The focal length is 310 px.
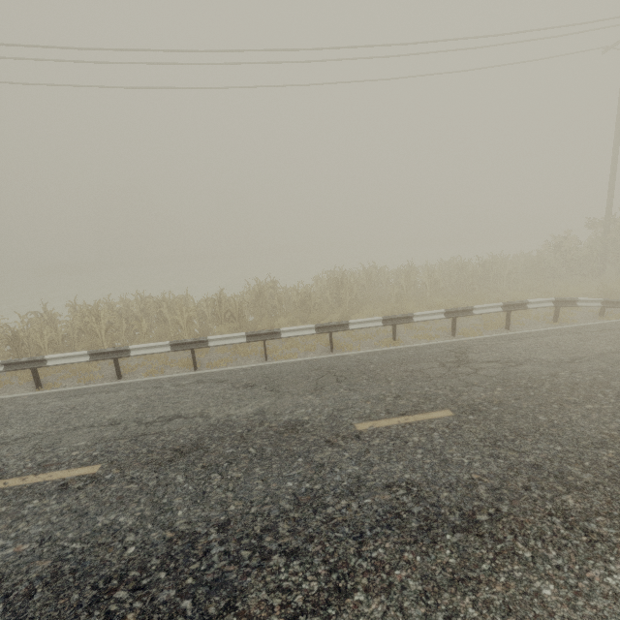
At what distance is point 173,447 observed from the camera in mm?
5145

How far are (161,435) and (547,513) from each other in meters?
5.71

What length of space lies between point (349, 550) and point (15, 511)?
4364 mm

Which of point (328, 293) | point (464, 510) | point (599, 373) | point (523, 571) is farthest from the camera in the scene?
point (328, 293)

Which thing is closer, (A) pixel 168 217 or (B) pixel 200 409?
(B) pixel 200 409

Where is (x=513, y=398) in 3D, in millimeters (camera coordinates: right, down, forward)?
(3842, 1670, 5840)

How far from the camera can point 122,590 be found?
10.1 feet

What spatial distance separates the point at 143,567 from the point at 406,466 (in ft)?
11.0

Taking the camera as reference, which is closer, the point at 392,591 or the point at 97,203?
the point at 392,591

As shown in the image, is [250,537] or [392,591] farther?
[250,537]

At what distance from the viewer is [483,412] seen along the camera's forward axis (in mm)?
5488

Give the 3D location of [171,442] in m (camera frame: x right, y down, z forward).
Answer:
(-2.35, 2.25, 5.28)

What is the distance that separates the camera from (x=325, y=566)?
125 inches

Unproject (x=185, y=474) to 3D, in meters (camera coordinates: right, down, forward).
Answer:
(-1.82, 2.40, 4.52)

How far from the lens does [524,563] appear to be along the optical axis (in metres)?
3.09

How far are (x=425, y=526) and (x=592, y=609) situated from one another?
1.42 metres

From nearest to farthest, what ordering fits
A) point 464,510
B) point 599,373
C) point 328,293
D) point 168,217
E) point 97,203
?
point 464,510 < point 599,373 < point 328,293 < point 97,203 < point 168,217

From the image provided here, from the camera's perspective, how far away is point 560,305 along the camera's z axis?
10.3 metres

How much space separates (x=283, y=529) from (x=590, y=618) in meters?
2.86

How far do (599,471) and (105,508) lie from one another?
649 cm

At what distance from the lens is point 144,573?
10.5 feet

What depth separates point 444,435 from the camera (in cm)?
496
